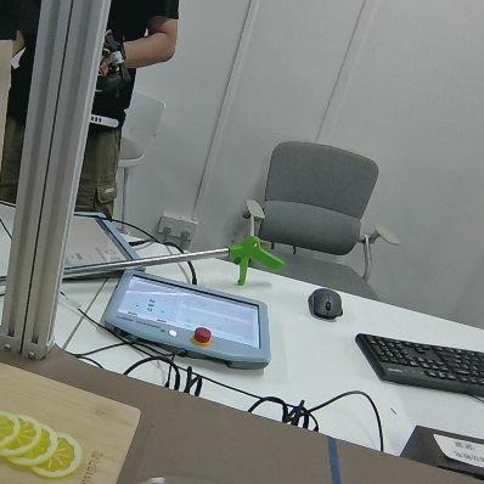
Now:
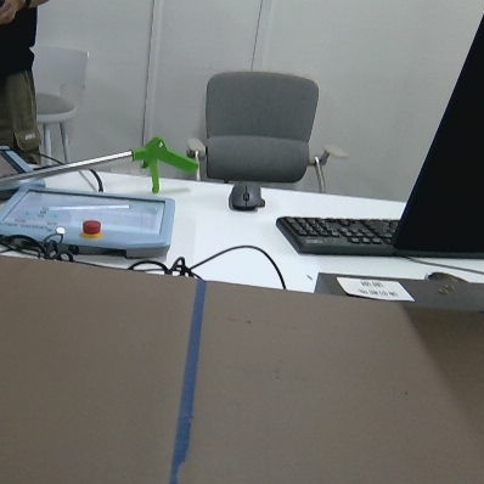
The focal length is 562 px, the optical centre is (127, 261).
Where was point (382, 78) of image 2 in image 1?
[440, 168]
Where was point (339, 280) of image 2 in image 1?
[435, 437]
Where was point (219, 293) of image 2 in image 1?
[349, 456]
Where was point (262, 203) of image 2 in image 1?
[340, 313]
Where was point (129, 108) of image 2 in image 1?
[192, 158]
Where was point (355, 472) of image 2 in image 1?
out of view
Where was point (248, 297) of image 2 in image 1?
[374, 464]
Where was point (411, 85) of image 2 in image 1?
[467, 179]
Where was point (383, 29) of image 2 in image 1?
[449, 124]
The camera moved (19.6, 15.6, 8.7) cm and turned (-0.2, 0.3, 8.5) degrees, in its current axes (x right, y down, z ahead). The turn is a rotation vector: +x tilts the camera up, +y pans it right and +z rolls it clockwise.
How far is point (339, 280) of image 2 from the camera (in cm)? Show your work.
Match in image 1: (435, 437)
Lens distortion: small
Without the rotation = (435, 437) rotated by (0.2, -0.3, -8.5) degrees = (453, 387)
Parallax in x = 453 - 339 = 114 px
Pixels from centre = 453 - 127 = 326 px
Depth = (focal length * move right - pixels from centre * move ahead) / parallax = (562 * 19.6 - 326 * 8.7) / 114 = (11015.2 - 2836.2) / 114 = 8179 / 114 = 71.7 cm
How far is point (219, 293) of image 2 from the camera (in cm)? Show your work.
Match in image 1: (349, 456)
Lens distortion: small
Without the rotation = (349, 456) rotated by (0.2, -0.3, -8.5) degrees = (372, 419)
Parallax in x = 372 - 219 = 153 px
Pixels from centre = 372 - 127 = 245 px
Depth = (focal length * move right - pixels from centre * move ahead) / parallax = (562 * 19.6 - 245 * 8.7) / 153 = (11015.2 - 2131.5) / 153 = 8883.7 / 153 = 58.1 cm
